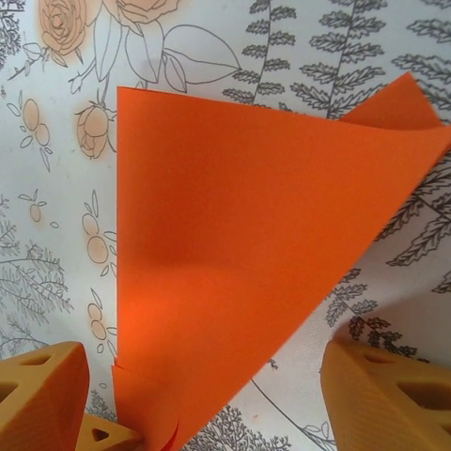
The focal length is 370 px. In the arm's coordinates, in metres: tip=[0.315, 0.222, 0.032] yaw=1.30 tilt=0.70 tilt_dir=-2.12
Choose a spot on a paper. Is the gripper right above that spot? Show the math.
Paper: pixel (233, 246)
Going straight down, the gripper lands at: (240, 332)
Error right in the picture ≈ -0.002 m
Error up in the picture ≈ 0.025 m
Picture right, in the arm's axes = (cos(yaw), sin(yaw)) = (cos(1.30), sin(1.30)) = (0.267, 0.964)
Picture up, in the arm's axes = (-sin(yaw), cos(yaw)) = (-0.964, 0.267)
Move = error right × picture right + error up × picture up = -0.002 × (0.267, 0.964) + 0.025 × (-0.964, 0.267) = (-0.025, 0.005) m
Target = tip + move = (0.315, 0.222) + (-0.025, 0.005) = (0.290, 0.227) m
Length of the move = √((-0.025)² + 0.005²) = 0.025 m
Lined up (within 0.02 m)? 0.025 ≥ 0.02, so no
